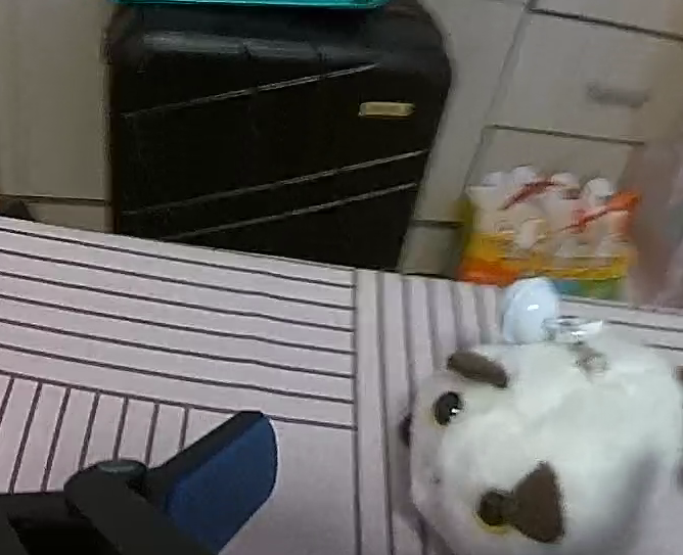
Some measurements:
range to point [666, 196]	103.5 cm
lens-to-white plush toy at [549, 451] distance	18.2 cm
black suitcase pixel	[278, 134]
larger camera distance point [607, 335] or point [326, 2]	point [326, 2]
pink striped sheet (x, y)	[120, 328]
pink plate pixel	can't see any pink plate
